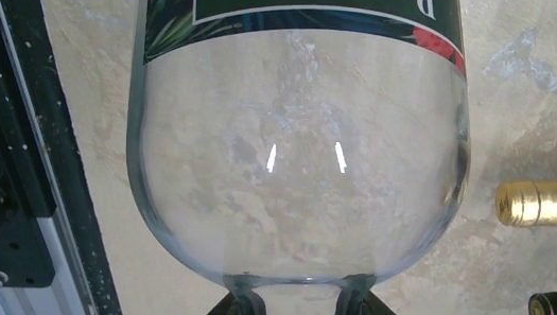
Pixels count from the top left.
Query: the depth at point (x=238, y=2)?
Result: 91 millimetres.
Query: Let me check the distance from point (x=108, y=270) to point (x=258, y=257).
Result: 307 millimetres.
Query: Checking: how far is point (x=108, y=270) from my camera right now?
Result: 367 millimetres.
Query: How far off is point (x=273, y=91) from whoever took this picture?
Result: 89 millimetres.
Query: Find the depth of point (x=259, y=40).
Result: 89 millimetres.
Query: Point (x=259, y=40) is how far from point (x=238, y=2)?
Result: 9 millimetres.
